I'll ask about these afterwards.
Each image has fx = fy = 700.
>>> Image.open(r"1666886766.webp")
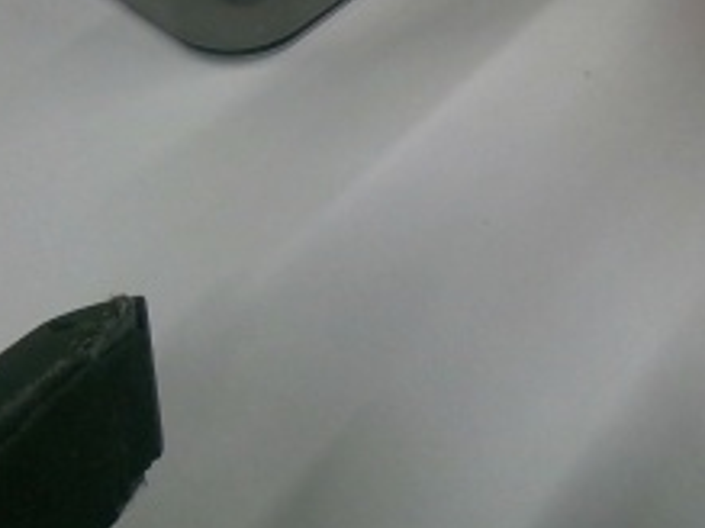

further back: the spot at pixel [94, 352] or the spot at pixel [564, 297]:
The spot at pixel [564, 297]
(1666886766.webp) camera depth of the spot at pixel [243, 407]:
5.1 inches
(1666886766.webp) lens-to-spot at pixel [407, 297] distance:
5.4 inches
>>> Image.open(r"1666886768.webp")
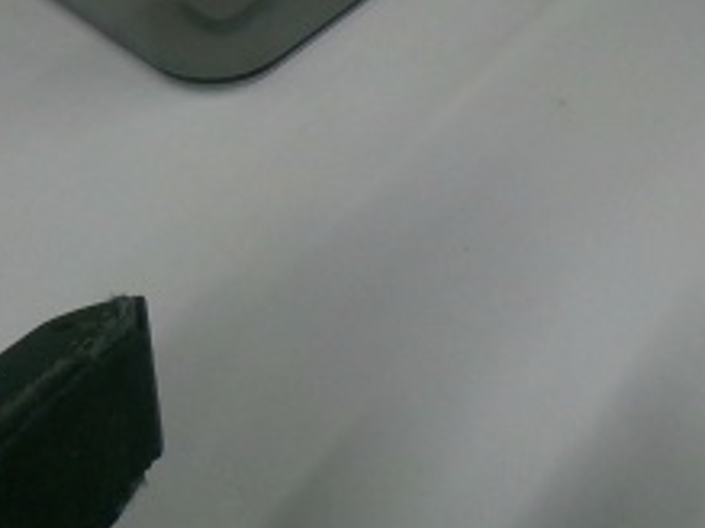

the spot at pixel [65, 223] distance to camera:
6.2 inches
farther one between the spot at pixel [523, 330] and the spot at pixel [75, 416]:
The spot at pixel [523, 330]
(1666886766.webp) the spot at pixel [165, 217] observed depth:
6.0 inches
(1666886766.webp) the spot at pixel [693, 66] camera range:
6.4 inches
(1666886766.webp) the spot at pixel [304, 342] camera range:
5.3 inches
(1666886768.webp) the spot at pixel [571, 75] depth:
6.9 inches
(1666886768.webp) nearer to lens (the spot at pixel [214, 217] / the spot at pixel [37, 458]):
The spot at pixel [37, 458]
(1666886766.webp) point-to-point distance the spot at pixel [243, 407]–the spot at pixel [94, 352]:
2.1 inches
